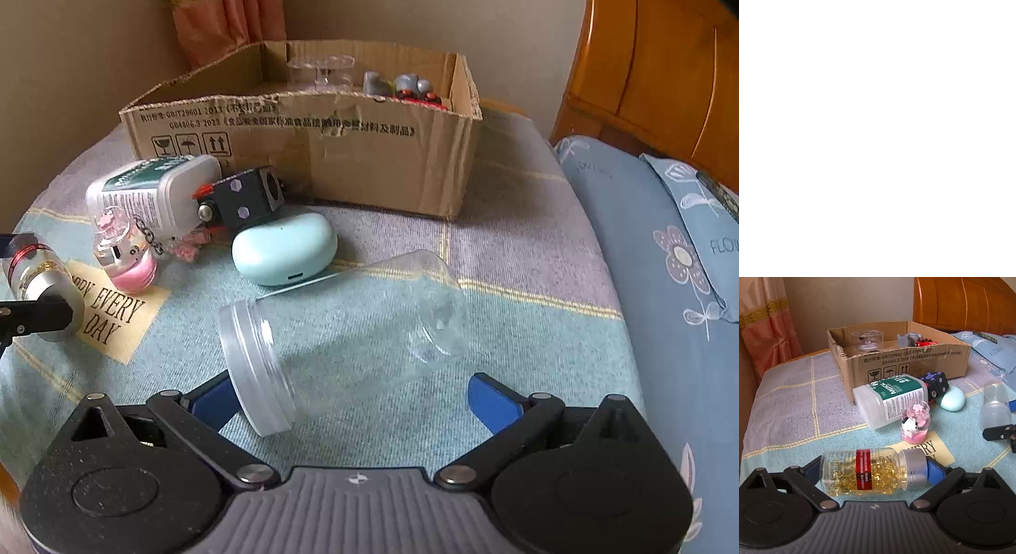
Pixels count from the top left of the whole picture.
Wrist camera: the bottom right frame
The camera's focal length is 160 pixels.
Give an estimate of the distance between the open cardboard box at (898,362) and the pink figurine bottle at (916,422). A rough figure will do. 10 cm
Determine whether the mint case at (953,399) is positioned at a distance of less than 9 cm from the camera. No
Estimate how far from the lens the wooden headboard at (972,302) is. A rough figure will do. 73 cm
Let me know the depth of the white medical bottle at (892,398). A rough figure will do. 18 cm
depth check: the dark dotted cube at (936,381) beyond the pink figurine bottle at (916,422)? Yes
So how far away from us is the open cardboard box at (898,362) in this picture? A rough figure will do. 22 cm
